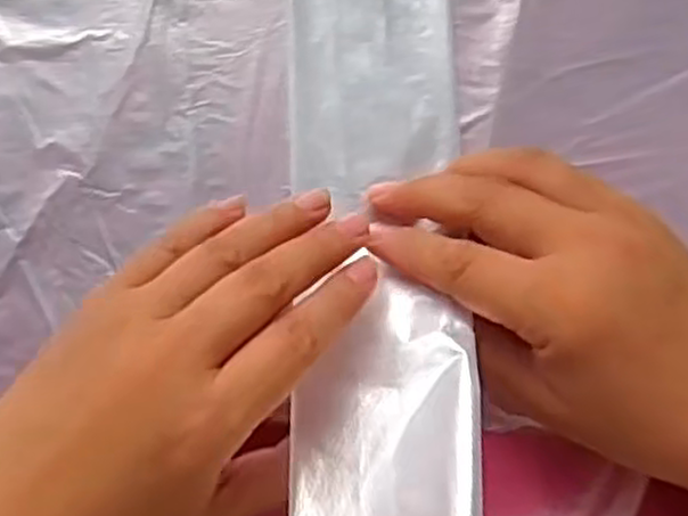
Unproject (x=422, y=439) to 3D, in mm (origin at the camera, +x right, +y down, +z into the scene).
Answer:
(22, 52, 252)

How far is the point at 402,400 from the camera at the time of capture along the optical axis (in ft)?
0.858

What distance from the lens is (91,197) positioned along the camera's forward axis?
294 millimetres

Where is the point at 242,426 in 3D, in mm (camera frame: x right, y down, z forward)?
(-29, 47, 239)

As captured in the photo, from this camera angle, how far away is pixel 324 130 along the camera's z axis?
0.301 metres

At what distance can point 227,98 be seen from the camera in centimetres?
29.9

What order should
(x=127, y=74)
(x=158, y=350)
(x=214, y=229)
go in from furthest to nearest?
(x=127, y=74) > (x=214, y=229) > (x=158, y=350)

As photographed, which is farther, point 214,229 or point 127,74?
point 127,74

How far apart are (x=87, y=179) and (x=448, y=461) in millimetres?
158

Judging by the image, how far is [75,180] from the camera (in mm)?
294

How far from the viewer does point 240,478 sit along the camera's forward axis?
267mm

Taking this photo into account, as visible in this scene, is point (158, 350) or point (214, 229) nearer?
point (158, 350)

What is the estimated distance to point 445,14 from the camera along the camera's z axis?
305 mm

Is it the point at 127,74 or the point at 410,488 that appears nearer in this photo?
the point at 410,488

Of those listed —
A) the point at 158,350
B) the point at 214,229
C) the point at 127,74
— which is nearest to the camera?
the point at 158,350

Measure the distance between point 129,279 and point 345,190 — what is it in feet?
0.285

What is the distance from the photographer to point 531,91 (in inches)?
12.16

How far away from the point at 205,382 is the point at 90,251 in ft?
0.286

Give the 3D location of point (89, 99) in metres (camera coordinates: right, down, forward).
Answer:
(-0.095, -0.059, 0.294)

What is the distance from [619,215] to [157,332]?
14.2 cm

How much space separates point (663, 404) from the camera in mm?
248

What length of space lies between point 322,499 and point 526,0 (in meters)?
0.193

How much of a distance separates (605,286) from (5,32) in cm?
22.5
